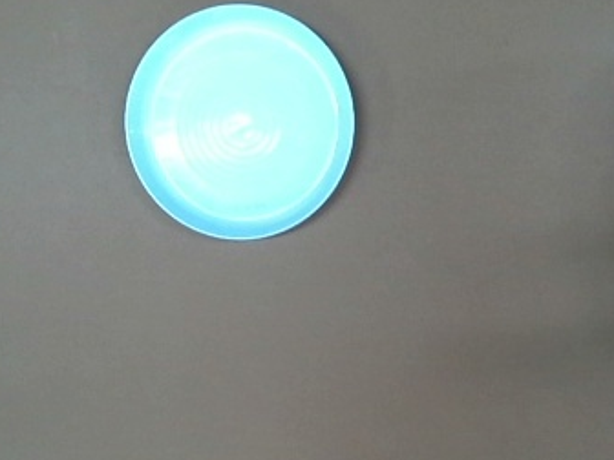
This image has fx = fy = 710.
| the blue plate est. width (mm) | 184 |
